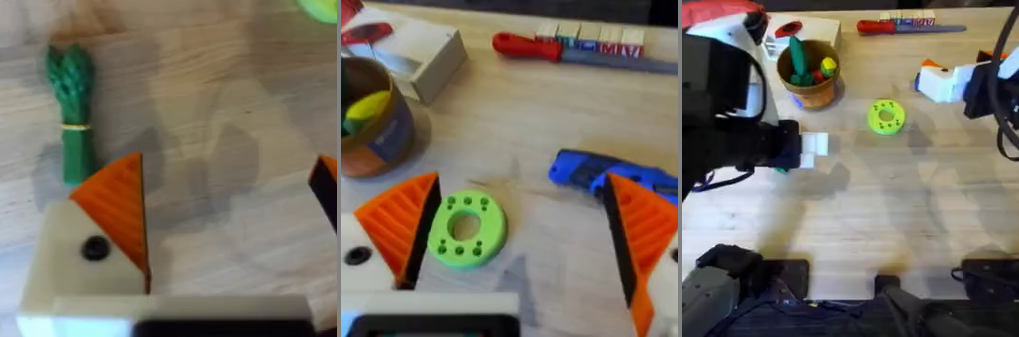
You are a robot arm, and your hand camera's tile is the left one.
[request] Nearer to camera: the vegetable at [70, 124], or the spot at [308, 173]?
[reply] The vegetable at [70, 124], by the look of it.
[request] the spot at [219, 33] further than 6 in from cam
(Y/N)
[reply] Y
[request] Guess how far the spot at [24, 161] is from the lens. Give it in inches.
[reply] Around 10.1 in.
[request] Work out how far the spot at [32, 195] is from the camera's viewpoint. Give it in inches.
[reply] Its depth is about 10.3 in.
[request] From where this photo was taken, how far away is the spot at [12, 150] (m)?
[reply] It's about 0.253 m away.
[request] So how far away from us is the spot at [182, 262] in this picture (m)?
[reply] 0.307 m.
